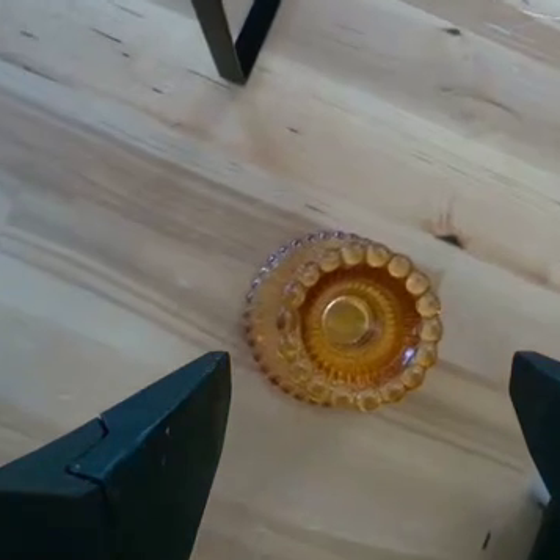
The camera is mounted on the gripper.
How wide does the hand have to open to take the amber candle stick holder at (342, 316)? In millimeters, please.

79 mm

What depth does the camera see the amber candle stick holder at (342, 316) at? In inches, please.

8.0 in

